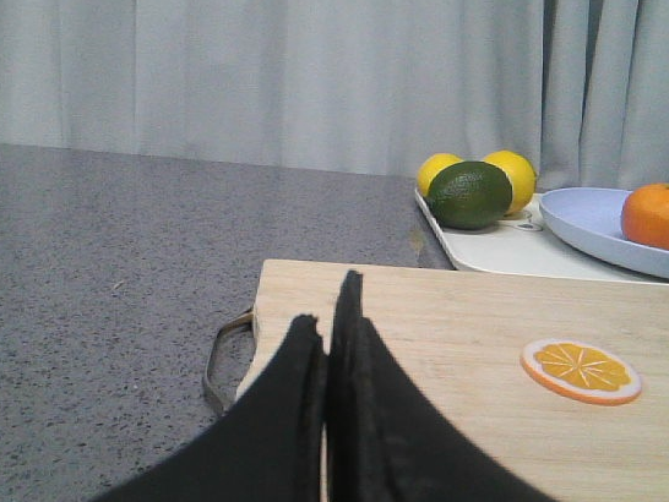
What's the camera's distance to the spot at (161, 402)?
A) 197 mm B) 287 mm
B
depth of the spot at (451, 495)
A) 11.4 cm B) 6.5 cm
B
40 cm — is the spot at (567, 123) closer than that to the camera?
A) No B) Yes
A
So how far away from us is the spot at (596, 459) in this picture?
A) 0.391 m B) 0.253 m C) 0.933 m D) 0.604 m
B
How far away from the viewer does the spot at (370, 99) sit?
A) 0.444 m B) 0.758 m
B
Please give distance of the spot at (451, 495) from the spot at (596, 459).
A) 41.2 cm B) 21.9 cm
B
